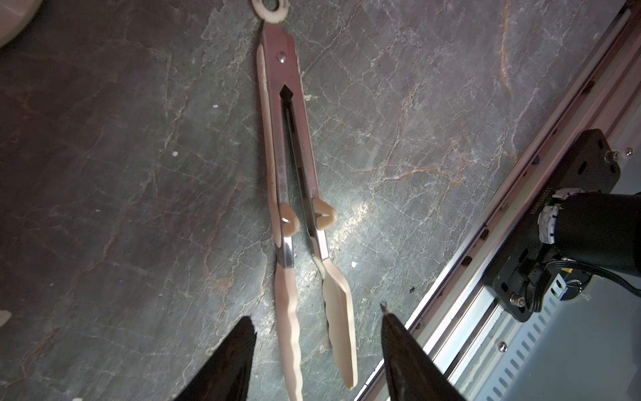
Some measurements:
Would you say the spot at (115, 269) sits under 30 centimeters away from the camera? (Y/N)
Y
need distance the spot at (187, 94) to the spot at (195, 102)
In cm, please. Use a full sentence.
The distance of the spot at (187, 94) from the spot at (195, 102) is about 0.6 centimeters.
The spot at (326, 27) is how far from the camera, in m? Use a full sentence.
The spot at (326, 27) sits 0.163 meters from the camera.
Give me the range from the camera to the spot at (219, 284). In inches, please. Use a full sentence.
The spot at (219, 284) has a depth from the camera of 6.2 inches.
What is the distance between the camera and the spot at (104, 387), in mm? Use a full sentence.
The spot at (104, 387) has a depth from the camera of 143 millimeters.
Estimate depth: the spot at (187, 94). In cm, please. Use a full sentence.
The distance from the camera to the spot at (187, 94) is 14.3 centimeters.
